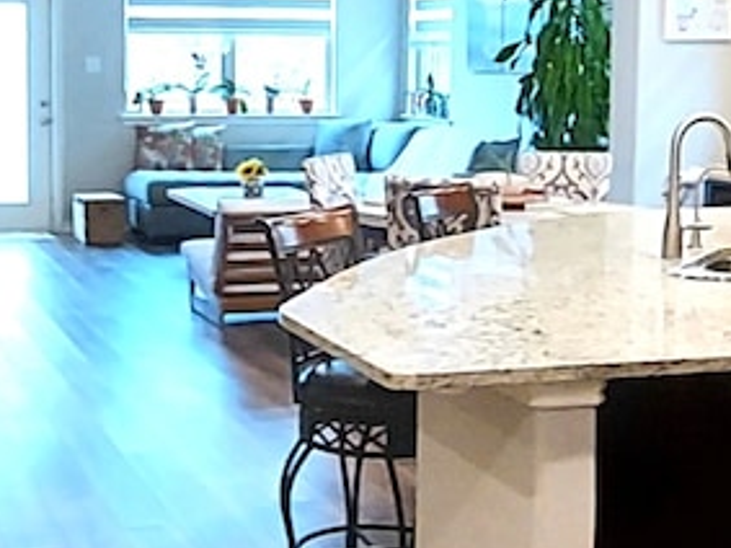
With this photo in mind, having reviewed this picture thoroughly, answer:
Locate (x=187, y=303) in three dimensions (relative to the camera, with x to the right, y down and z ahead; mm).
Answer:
(-981, 163, 8854)

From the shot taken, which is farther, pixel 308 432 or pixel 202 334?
pixel 202 334

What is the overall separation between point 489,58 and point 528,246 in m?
7.48

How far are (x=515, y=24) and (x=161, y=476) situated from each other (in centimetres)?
674

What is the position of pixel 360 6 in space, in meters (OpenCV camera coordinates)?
(-0.05, -2.19, 13.35)

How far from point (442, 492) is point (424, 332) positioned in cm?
43

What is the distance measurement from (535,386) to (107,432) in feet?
10.9

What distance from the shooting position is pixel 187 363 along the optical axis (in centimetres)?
709

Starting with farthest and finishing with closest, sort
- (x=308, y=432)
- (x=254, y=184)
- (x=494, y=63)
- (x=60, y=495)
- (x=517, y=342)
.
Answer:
(x=494, y=63) > (x=254, y=184) > (x=60, y=495) > (x=308, y=432) > (x=517, y=342)

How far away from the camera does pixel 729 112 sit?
8.67 metres

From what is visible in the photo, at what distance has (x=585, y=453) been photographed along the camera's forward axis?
2711mm

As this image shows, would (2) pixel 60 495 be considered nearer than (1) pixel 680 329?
No

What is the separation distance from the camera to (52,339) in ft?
25.2

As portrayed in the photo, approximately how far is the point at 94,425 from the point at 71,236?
21.8 feet

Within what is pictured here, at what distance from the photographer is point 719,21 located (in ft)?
27.9

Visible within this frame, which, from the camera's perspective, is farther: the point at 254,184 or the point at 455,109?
the point at 455,109

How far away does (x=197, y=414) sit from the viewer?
603 cm

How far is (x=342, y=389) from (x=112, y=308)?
5.07m

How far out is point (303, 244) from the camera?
424 centimetres

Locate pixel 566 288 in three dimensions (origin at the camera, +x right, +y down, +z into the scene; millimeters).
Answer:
(422, 31, 3456)

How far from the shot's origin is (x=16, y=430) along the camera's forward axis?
5.73 metres

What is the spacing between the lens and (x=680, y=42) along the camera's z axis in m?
8.47

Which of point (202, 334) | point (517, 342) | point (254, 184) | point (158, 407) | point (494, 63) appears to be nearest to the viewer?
point (517, 342)
